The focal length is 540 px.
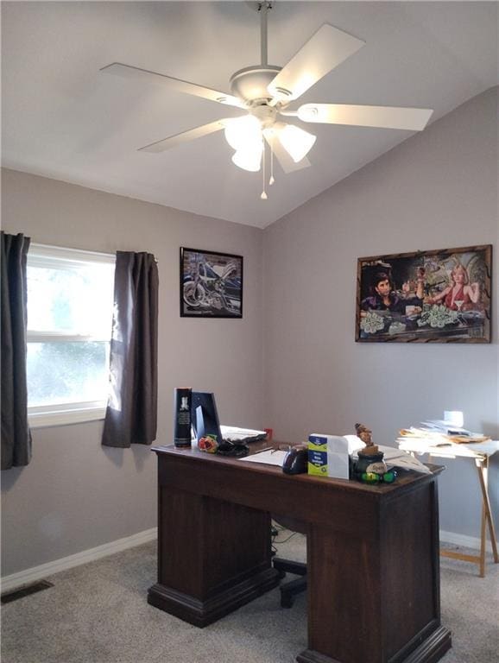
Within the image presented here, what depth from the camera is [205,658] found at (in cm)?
230

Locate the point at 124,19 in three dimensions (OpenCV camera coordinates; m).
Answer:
(-0.53, -1.32, 2.27)

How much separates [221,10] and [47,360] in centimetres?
215

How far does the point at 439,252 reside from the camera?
12.0ft

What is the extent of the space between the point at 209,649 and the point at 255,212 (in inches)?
123

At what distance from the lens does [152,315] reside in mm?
3580

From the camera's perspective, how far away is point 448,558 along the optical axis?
337cm

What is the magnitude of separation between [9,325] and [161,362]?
1.21 meters

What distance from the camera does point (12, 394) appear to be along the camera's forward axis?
9.41 ft

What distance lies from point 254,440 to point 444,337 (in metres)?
1.57

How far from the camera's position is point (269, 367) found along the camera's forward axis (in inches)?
183

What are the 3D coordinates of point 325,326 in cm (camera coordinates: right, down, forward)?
(61, -4, 427)

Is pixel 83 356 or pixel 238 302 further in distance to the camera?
pixel 238 302

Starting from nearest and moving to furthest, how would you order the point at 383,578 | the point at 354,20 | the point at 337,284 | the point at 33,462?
1. the point at 383,578
2. the point at 354,20
3. the point at 33,462
4. the point at 337,284

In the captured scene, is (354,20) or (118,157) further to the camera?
(118,157)

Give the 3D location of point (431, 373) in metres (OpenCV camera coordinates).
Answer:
(1.25, 0.29, 3.70)

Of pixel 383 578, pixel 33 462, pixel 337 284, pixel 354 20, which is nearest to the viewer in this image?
pixel 383 578

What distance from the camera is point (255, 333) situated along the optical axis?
462 centimetres

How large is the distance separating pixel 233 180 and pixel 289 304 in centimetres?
117

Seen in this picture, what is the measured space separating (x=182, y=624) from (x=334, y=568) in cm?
90

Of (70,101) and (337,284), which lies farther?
(337,284)

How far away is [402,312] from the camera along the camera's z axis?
3.81 meters

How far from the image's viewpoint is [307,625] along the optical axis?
2324 mm
